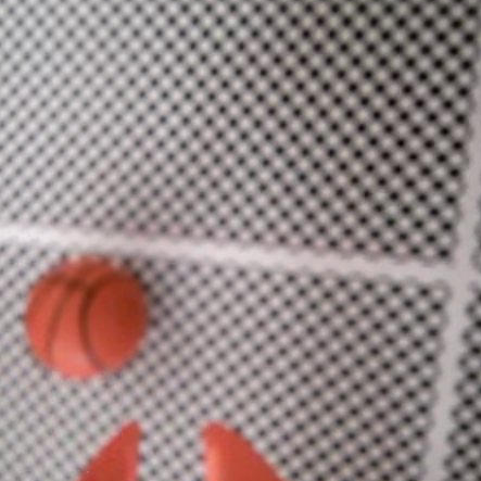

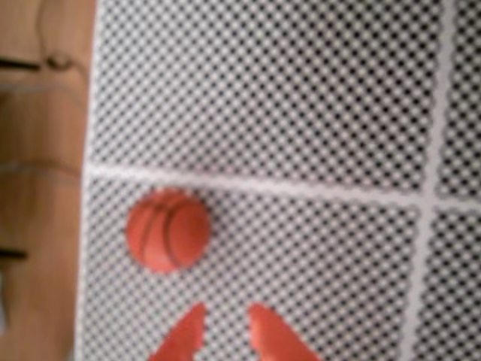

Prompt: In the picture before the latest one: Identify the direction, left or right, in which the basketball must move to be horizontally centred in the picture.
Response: right

